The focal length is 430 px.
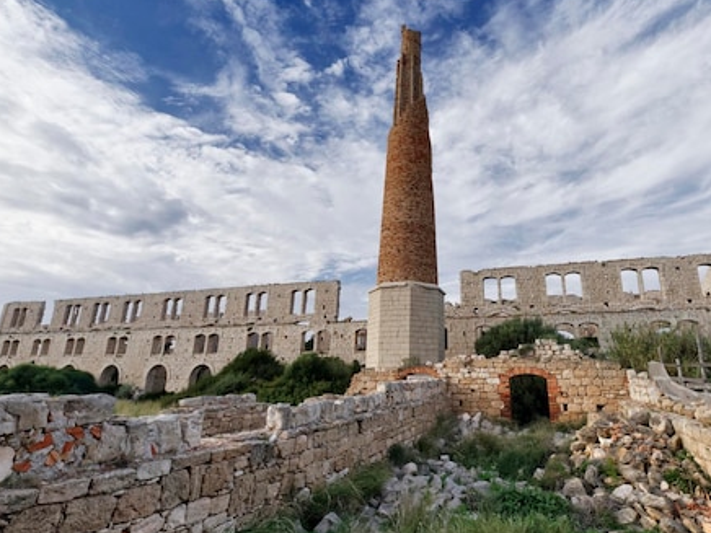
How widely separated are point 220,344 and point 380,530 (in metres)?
29.6

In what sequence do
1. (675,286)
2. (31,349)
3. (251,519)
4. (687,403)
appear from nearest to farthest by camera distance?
(251,519)
(687,403)
(675,286)
(31,349)

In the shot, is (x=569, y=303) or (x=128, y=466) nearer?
(x=128, y=466)

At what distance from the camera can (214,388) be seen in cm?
2400

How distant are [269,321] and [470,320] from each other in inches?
561

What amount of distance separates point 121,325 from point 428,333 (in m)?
30.7

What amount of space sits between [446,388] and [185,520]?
8.86m

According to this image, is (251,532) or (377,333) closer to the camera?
(251,532)

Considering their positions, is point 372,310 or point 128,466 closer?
point 128,466

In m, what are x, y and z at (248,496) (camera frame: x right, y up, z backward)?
(-0.99, -2.21, -4.27)

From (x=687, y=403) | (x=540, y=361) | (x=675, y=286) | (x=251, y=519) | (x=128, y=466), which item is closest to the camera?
(x=128, y=466)

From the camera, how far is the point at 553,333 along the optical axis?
61.2ft

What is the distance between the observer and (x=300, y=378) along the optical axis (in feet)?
71.1

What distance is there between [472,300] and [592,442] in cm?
1873

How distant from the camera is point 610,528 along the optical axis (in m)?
4.14

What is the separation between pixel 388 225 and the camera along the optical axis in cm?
1508

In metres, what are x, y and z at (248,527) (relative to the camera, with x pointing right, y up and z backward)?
(-0.95, -2.42, -4.12)

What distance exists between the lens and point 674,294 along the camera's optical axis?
21.3 m

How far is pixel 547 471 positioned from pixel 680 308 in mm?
20635

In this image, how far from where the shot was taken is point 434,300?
14.3m

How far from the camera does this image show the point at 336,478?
559 centimetres

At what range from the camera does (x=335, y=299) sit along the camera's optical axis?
30.3 metres

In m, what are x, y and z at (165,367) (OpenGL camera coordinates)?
(-13.51, -7.41, -33.40)
